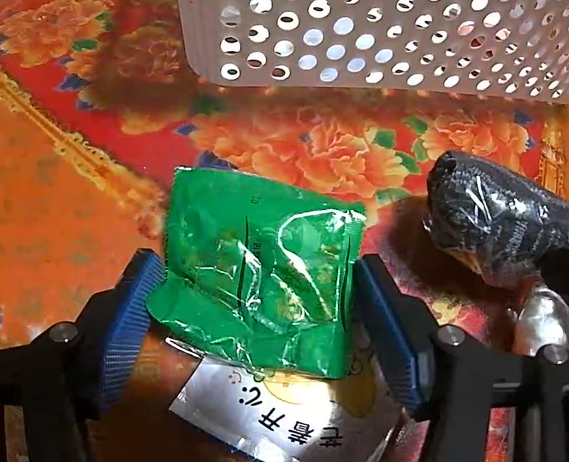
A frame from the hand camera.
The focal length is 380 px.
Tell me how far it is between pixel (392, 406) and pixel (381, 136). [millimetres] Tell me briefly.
Roughly 123 mm.
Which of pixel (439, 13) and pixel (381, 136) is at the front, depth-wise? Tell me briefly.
Should be pixel (439, 13).
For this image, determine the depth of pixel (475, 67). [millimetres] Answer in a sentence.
I'd estimate 161 mm.
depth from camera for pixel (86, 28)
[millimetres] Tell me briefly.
Depth: 198 mm.
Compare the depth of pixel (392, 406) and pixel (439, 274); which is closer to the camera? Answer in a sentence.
Pixel (392, 406) is in front.
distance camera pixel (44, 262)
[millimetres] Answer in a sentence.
I'd say 126 mm.
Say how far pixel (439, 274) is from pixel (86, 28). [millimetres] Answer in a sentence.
The distance is about 248 mm.
